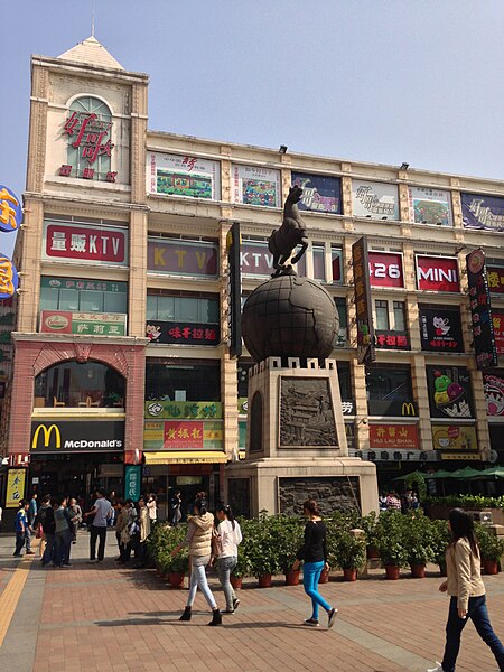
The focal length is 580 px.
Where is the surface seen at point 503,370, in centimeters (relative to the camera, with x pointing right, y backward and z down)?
(1541, -3525, 209)

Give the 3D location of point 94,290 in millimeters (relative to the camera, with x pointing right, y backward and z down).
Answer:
(-7984, -29188, -2302)

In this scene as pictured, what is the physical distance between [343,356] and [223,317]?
23.7 ft

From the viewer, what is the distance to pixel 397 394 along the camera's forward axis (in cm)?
3331

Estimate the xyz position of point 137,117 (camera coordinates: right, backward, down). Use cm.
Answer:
(-629, -3150, -1199)

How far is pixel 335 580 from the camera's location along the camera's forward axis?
1131 cm

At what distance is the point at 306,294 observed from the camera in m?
14.1

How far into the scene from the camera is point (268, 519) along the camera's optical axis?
38.3ft

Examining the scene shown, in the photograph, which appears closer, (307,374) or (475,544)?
(475,544)

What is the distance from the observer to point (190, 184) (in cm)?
3228

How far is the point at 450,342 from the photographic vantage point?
34.6 metres

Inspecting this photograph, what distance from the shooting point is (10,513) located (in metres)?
25.7

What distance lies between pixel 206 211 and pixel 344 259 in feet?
27.8

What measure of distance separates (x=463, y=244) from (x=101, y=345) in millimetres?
22640

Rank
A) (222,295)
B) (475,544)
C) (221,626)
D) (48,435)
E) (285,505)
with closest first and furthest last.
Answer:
(475,544), (221,626), (285,505), (48,435), (222,295)

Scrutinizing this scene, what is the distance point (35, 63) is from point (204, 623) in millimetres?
30681

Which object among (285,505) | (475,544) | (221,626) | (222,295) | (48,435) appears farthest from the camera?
(222,295)

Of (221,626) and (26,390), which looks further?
(26,390)

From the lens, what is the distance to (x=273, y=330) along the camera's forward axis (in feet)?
46.1

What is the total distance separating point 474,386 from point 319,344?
2308cm

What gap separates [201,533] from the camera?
8.59 metres

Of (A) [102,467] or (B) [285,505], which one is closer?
(B) [285,505]

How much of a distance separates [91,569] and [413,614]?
8.71 metres
